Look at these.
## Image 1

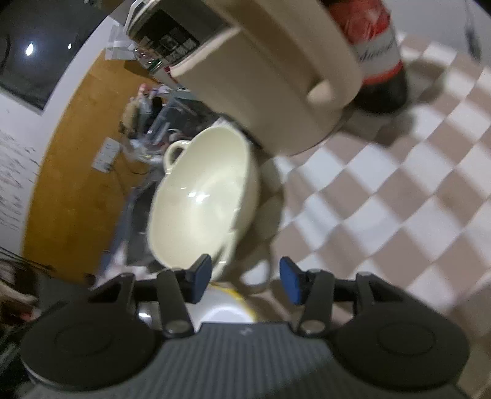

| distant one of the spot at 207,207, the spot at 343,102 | The spot at 207,207. |
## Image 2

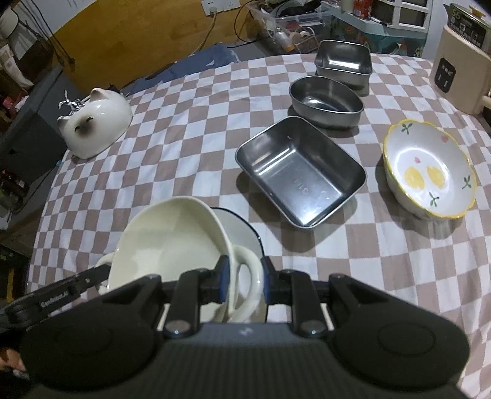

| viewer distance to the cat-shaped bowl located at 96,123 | 14.7 inches. |
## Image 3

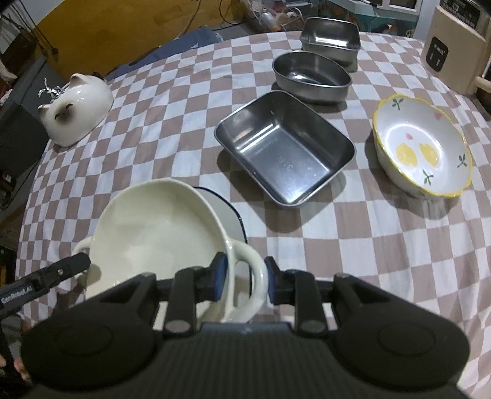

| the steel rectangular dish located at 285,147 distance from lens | 10.6 inches. |
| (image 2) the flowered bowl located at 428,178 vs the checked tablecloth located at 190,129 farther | The checked tablecloth. |
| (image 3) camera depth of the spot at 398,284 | 7.3 inches. |
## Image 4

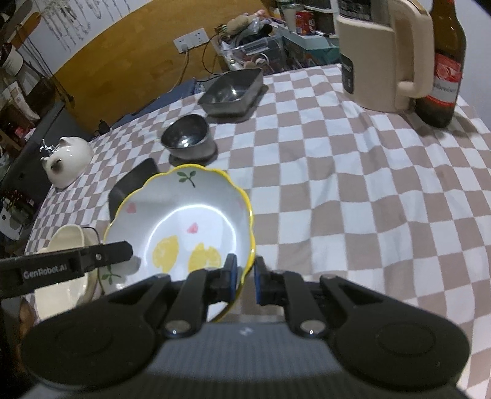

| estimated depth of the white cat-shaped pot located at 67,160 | 19.1 inches. |
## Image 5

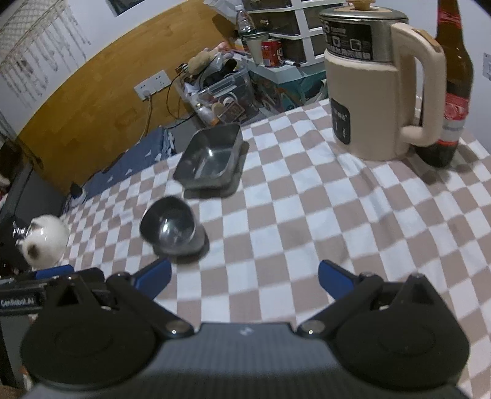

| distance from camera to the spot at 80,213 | 20.5 inches. |
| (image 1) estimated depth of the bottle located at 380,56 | 5.2 inches. |
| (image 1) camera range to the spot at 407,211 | 6.2 inches. |
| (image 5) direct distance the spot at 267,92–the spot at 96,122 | 34.4 inches. |
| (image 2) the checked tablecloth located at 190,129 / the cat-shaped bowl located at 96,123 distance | 8.5 inches. |
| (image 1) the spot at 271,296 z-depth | 8.5 inches. |
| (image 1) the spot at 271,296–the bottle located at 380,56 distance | 9.7 inches. |
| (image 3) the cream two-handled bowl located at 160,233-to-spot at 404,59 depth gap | 3.4 inches. |
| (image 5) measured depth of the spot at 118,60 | 30.0 inches. |
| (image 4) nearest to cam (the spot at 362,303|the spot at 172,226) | The spot at 362,303. |
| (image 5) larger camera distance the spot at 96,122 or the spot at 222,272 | The spot at 96,122. |
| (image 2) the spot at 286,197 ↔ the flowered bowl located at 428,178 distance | 8.1 inches. |
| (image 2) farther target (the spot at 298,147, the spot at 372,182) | The spot at 298,147. |
